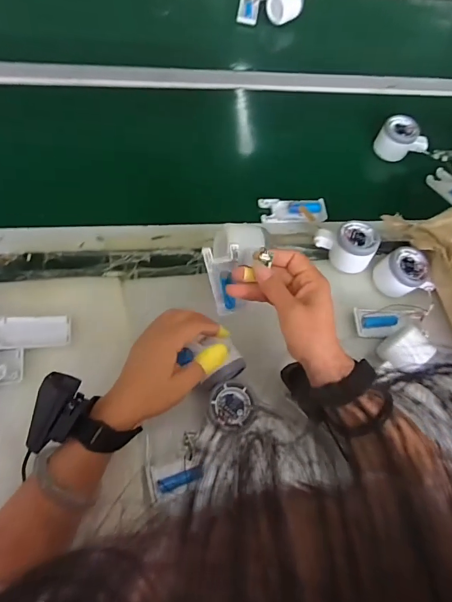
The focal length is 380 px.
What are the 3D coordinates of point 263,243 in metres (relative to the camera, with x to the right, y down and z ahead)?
(0.042, -0.065, 0.437)

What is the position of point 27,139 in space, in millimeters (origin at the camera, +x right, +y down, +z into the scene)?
(-329, -267, 635)

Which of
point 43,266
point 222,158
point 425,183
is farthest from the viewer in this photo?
point 222,158

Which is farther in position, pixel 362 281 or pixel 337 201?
pixel 337 201

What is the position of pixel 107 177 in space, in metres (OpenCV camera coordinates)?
(-0.232, -0.242, 0.752)

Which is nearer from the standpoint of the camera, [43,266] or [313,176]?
[43,266]

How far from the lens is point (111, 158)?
75.0 cm

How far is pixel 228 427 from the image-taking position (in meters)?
0.419

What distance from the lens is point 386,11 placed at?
93.3cm

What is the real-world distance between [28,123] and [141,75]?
0.238 m

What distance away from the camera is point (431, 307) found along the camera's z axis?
0.533 m

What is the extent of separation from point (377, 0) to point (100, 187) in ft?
2.619

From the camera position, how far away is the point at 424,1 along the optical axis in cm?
92.8

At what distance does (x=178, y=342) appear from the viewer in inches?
15.28

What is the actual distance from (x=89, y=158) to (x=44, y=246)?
26.7cm

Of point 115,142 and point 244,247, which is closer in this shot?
point 244,247

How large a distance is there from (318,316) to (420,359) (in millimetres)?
187

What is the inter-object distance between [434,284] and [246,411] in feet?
1.059

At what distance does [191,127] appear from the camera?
789 millimetres

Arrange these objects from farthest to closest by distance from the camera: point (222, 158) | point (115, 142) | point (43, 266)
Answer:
point (222, 158) → point (115, 142) → point (43, 266)

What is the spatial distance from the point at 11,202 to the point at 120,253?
0.233 meters

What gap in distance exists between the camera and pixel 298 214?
0.586m

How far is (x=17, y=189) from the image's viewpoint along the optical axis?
63.1 cm
